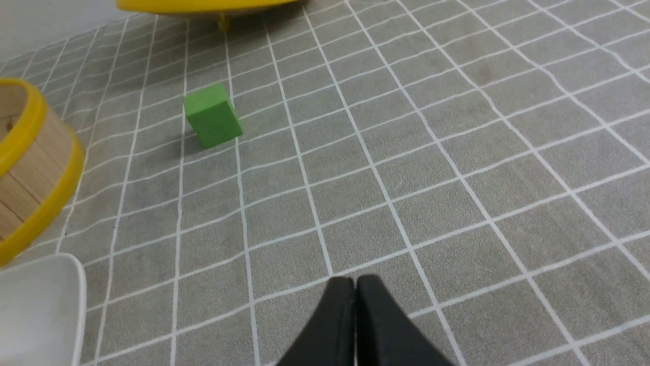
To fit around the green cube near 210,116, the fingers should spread 0.04 m.
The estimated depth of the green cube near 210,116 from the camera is 0.38 m.
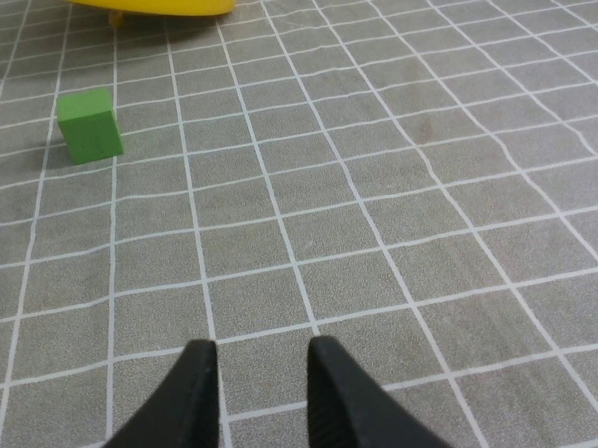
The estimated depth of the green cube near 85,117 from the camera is 0.38 m.
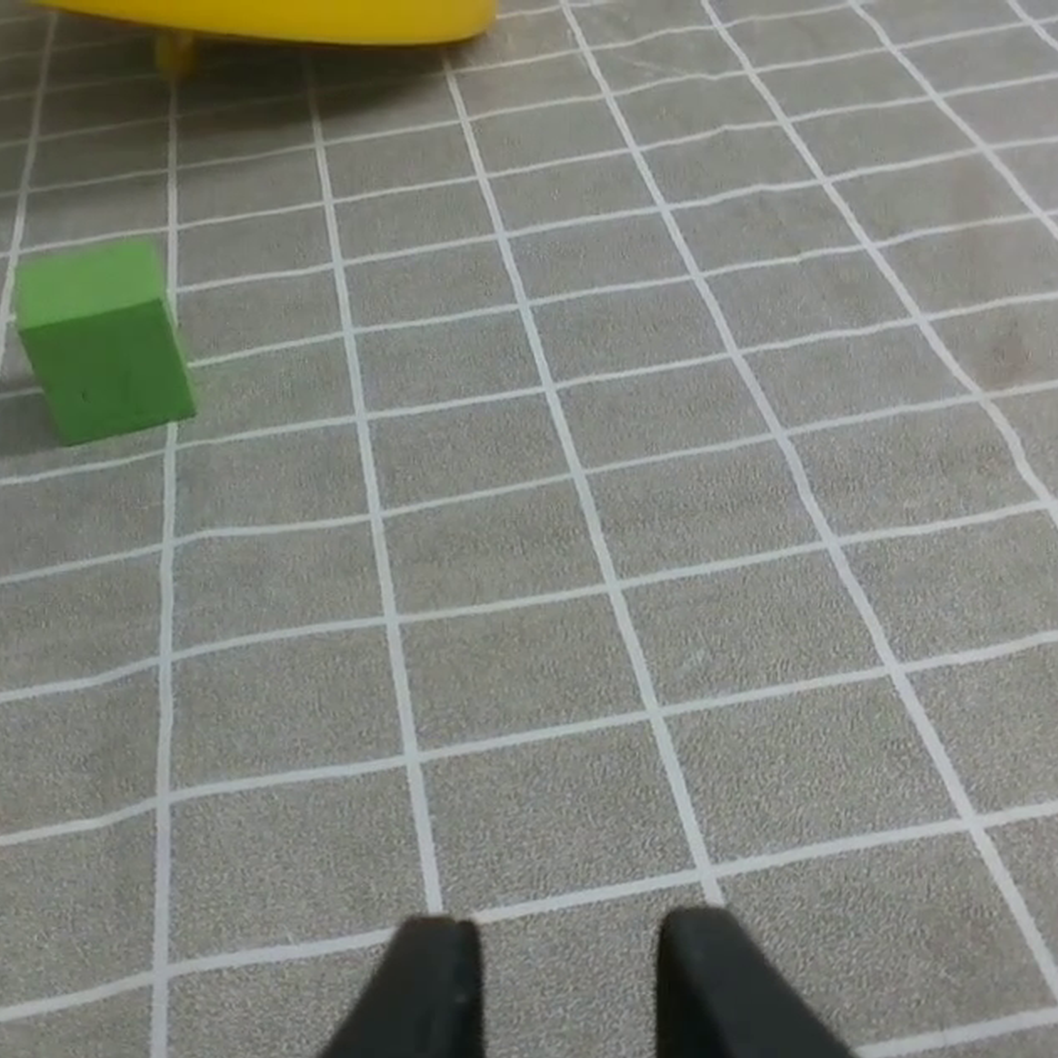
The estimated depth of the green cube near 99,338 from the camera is 0.38 m.
